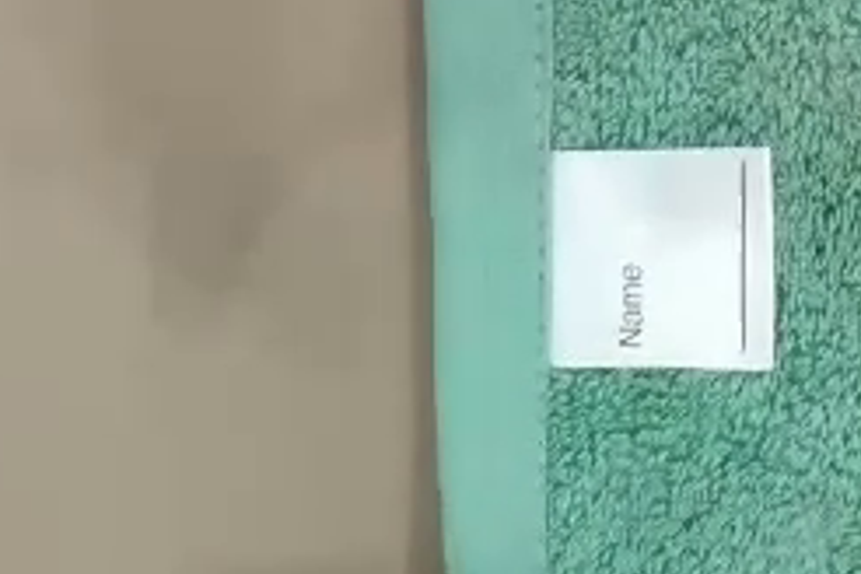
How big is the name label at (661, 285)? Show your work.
Actual span: about 3.2 cm
Edge pixels: (661, 152), (661, 369)
Span in pixels = 369 - 152 = 217 px
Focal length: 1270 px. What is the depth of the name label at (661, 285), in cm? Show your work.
Distance = focal length * actual span / span in pixels = 1270 * 3.2 / 217 = 18.7 cm
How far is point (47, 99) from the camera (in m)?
0.177
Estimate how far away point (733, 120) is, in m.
0.172
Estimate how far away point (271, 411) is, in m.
0.191
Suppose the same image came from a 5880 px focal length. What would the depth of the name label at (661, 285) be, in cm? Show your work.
Distance = focal length * actual span / span in pixels = 5880 * 3.2 / 217 = 86.7 cm
